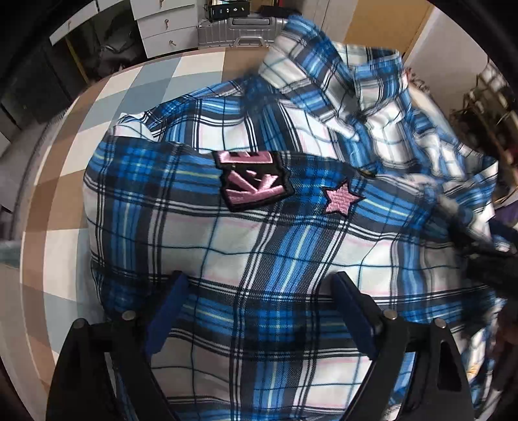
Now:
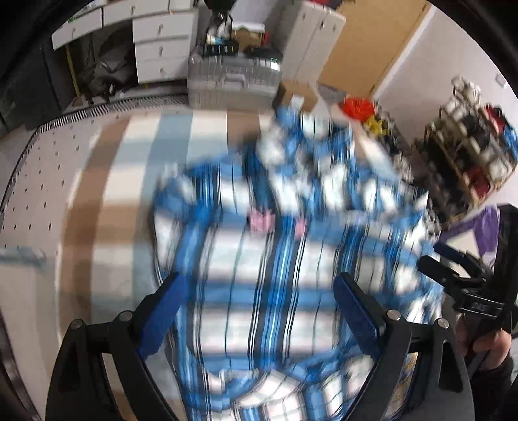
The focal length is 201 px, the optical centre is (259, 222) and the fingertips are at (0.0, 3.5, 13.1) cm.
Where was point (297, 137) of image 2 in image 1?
[324, 54]
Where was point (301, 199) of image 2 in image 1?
[340, 150]
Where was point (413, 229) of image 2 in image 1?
[485, 204]
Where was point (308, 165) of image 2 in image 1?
[346, 99]
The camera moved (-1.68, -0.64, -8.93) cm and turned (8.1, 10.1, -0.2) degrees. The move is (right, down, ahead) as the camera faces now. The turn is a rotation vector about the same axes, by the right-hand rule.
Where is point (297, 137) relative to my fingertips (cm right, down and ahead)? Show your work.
Same point in image 1: (324, 54)
Lens distortion: too large to triangulate
Depth by eye ≈ 26.6 cm
Right of the camera ≈ 5.4 cm
Down from the camera ≈ -12.2 cm
Offset = (right, down, depth) − fingertips = (5.4, -12.2, 26.6) − (0.0, 3.5, 13.1) = (5.4, -15.7, 13.5) cm
Would the fingertips close on that exact spot? no
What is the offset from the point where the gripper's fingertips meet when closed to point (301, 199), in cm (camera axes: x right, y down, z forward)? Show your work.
Same point in image 1: (340, 150)
Lens distortion: too large to triangulate
Depth by eye ≈ 22.0 cm
Right of the camera = (x − centre x) × depth / focal length = (301 − 259) × 22.0 / 201 = 4.6 cm
Down from the camera = (y − centre y) × depth / focal length = (199 − 222) × 22.0 / 201 = -2.5 cm
Offset = (right, down, depth) − fingertips = (4.6, -2.5, 22.0) − (0.0, 3.5, 13.1) = (4.6, -6.0, 8.9) cm
Would the fingertips close on that exact spot? no
